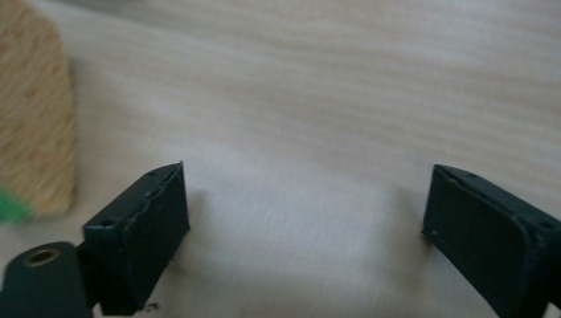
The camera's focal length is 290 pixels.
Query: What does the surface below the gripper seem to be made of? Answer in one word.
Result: Wood
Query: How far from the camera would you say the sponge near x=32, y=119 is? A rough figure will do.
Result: About 4 inches from the camera.
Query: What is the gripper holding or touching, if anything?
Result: The gripper's jaws are open and there is nothing between them.
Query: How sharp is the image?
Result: Somewhat blurry and grainy
